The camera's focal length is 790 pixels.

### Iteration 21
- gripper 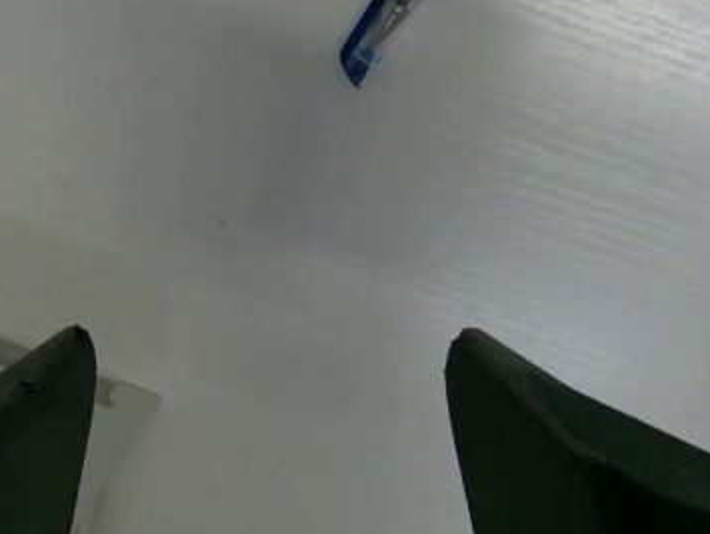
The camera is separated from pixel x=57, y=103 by 28.3 centimeters.
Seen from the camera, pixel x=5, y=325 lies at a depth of 32.3 centimeters.
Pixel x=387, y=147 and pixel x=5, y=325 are 17.9 centimeters apart.

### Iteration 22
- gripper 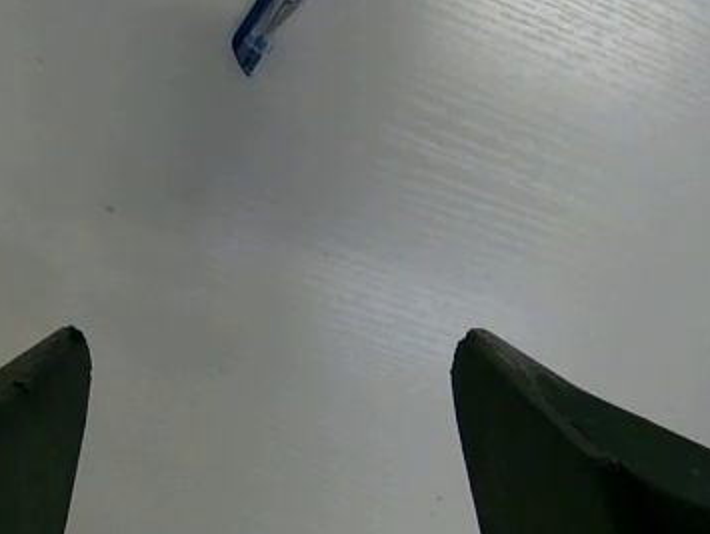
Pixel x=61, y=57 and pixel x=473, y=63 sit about 13.9 centimeters from each other.

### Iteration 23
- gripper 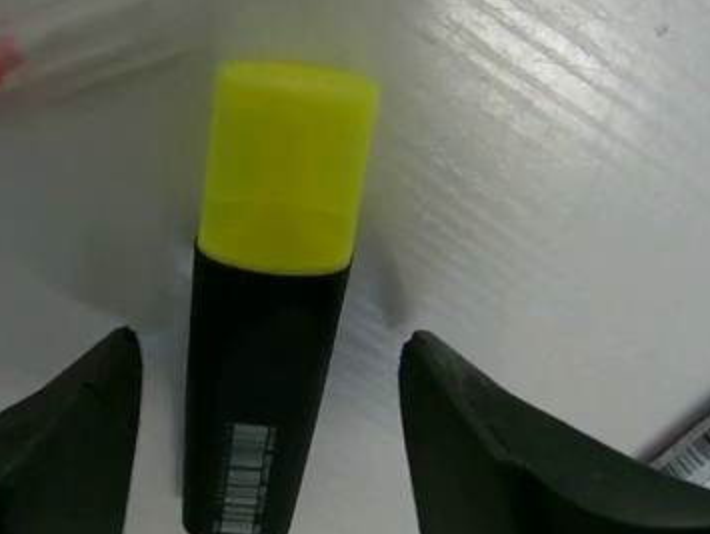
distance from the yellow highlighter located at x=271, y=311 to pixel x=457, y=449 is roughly 4.6 centimeters
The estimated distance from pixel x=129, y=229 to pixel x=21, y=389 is 4.5 centimeters.
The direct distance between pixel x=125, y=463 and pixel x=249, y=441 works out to 3.1 centimeters.
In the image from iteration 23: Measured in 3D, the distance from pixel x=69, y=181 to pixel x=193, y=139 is 2.4 centimeters.
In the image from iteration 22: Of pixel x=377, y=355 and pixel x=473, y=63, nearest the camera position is pixel x=473, y=63.
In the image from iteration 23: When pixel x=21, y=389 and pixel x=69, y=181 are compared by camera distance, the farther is pixel x=21, y=389.
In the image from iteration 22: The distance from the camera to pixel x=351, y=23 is 25.5 centimeters.
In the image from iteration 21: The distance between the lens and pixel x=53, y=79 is 27.9 centimeters.
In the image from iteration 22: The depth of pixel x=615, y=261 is 29.2 centimeters.
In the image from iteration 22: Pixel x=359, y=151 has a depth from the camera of 27.4 centimeters.
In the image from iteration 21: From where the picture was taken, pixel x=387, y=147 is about 27.6 centimeters away.
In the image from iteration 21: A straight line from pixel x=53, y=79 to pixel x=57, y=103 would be 0.9 centimeters long.
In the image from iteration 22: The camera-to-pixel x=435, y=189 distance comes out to 28.0 centimeters.
